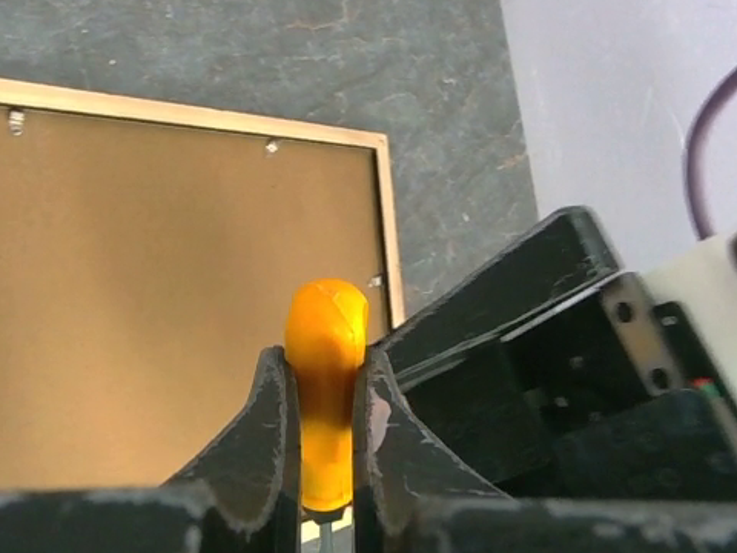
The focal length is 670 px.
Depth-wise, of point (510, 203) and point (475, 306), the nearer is point (475, 306).
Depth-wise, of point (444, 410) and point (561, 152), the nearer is point (444, 410).
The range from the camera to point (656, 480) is 17.0 centimetres.
